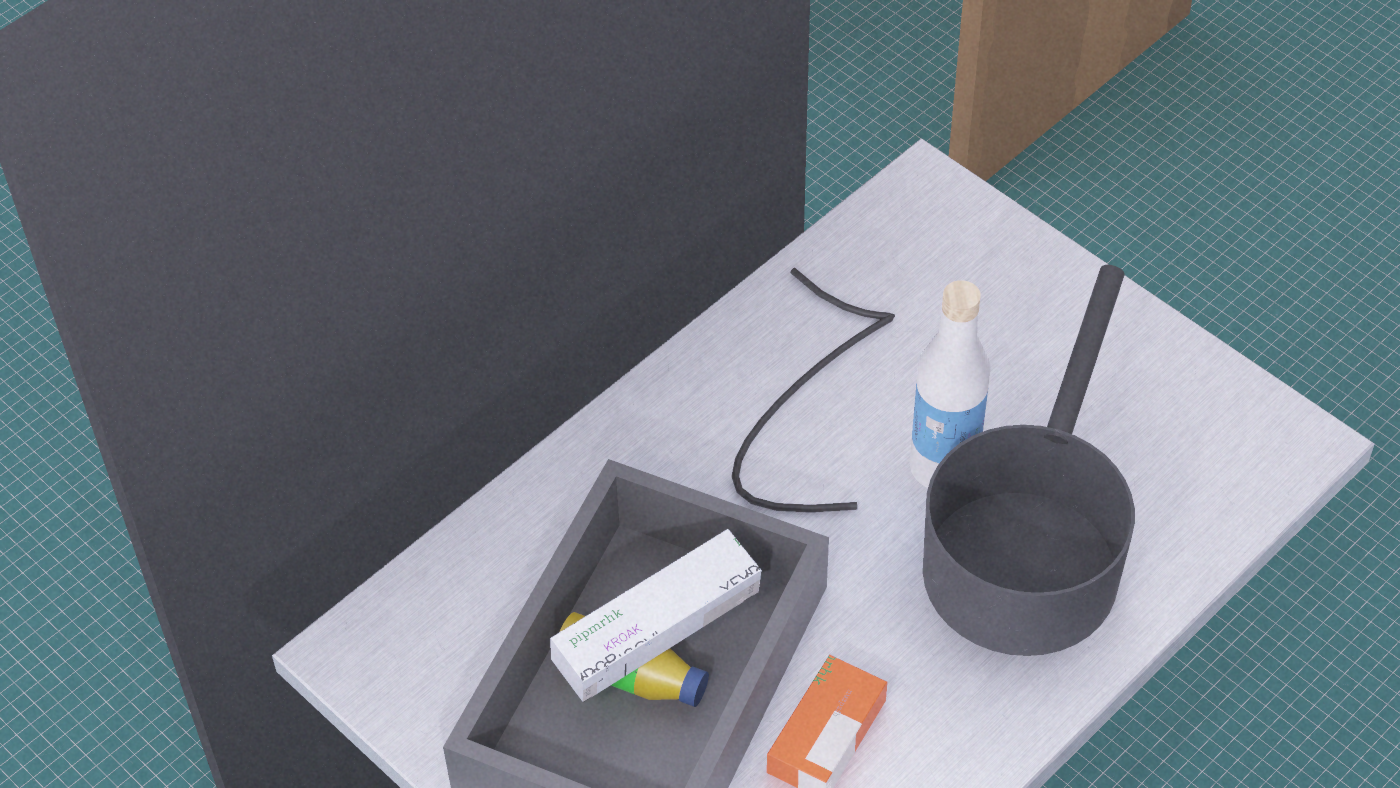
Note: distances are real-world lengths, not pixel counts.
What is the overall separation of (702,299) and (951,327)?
64.7 centimetres

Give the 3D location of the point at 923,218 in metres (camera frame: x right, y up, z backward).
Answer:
(0.210, 0.165, -2.372)

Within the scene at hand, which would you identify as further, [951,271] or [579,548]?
[951,271]

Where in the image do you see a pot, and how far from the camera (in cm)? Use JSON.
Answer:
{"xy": [1032, 519], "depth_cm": 215.6}

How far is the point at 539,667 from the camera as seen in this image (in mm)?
2074

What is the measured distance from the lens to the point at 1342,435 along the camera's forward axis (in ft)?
7.25

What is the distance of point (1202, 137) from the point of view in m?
3.46

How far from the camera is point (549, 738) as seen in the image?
203.4 cm

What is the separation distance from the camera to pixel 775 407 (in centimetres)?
223.1

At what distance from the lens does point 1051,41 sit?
3.31 meters

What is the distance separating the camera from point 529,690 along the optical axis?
2.06 meters

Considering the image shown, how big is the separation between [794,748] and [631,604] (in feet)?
0.56

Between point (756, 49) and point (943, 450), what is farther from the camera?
point (756, 49)

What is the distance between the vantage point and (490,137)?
2185 millimetres

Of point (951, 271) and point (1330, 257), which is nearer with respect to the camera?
point (951, 271)

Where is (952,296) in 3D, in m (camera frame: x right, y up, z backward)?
(0.202, 0.078, -2.014)

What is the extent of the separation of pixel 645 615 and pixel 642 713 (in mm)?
99

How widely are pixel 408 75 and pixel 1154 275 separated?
4.968 ft
